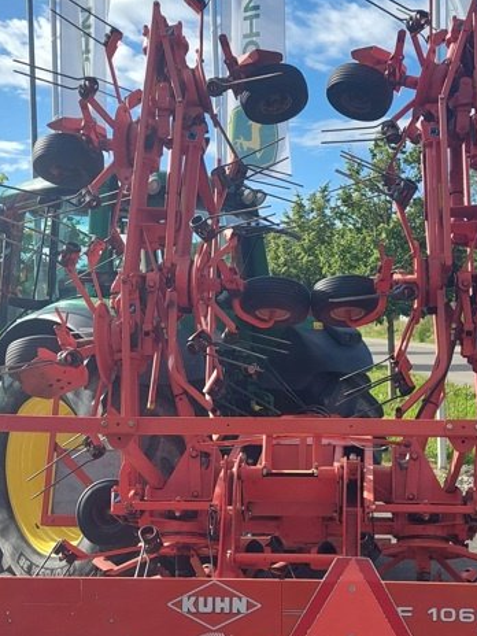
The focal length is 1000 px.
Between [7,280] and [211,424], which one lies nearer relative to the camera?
[211,424]

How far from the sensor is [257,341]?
18.8 feet

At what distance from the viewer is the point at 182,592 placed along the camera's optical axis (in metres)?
3.21

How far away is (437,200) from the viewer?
174 inches

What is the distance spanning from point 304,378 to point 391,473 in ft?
5.59

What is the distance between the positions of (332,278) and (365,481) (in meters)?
1.03

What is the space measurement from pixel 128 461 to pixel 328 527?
2.91ft

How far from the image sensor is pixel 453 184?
15.7 ft

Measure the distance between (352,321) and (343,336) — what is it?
1723 millimetres

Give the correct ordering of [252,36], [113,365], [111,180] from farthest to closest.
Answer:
[252,36]
[111,180]
[113,365]

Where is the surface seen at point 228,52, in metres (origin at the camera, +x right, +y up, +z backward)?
(-0.04, 1.27, -4.88)

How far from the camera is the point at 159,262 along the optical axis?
15.6 ft

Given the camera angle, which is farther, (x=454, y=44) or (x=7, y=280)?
(x=7, y=280)

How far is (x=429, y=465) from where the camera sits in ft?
14.5

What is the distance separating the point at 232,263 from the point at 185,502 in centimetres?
174

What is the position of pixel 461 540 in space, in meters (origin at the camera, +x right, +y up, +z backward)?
(0.96, -0.96, -4.20)

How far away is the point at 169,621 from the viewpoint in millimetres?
3201

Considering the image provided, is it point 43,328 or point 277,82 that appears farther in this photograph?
point 43,328

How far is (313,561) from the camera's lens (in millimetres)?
3904

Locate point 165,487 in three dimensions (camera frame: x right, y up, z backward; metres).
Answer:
(-0.31, -0.73, -4.28)

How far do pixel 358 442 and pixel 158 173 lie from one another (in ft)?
7.16

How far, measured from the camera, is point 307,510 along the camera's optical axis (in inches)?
161

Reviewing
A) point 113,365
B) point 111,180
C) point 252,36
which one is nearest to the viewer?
point 113,365
